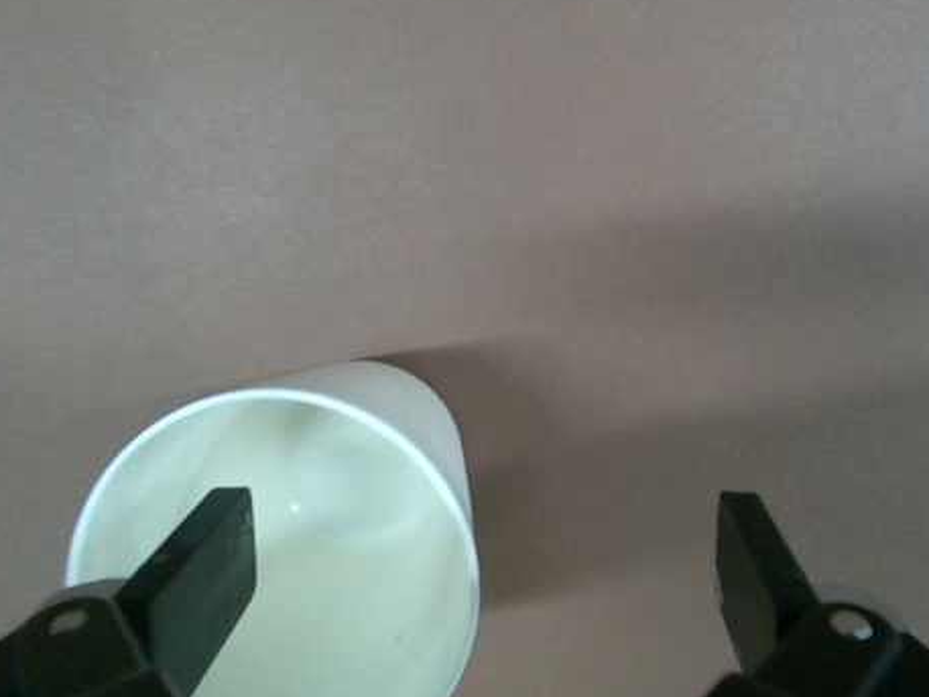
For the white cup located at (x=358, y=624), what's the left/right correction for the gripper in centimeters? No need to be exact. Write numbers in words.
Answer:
three centimetres left
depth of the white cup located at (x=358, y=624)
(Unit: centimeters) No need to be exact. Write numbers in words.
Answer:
nineteen centimetres
